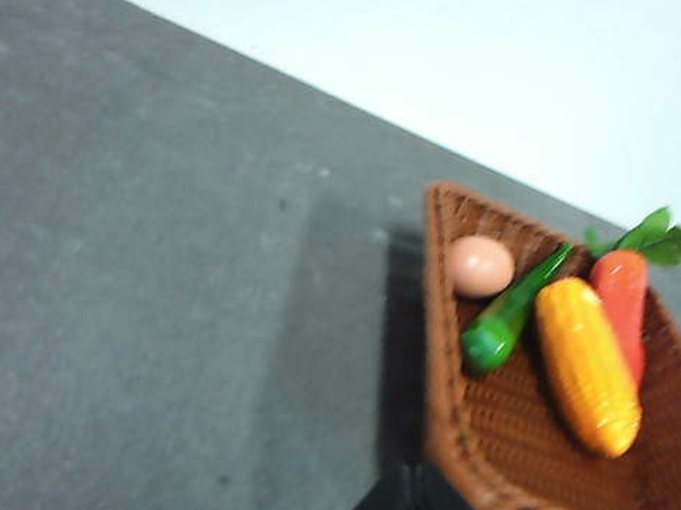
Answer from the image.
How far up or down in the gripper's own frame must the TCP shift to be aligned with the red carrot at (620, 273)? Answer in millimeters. 55 mm down.
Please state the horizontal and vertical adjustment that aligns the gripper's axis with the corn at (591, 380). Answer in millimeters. 101 mm right, 89 mm down.
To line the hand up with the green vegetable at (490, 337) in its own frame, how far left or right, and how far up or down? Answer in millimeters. 43 mm right, 65 mm down.
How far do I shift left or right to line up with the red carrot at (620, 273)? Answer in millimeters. 144 mm right.
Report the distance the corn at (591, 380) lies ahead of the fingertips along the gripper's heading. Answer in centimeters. Around 23.0 cm.
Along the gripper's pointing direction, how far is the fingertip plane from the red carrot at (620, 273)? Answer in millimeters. Around 334 mm.
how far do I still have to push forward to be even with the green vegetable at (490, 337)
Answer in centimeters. Around 23.6 cm.
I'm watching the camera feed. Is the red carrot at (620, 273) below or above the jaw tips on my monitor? Above.
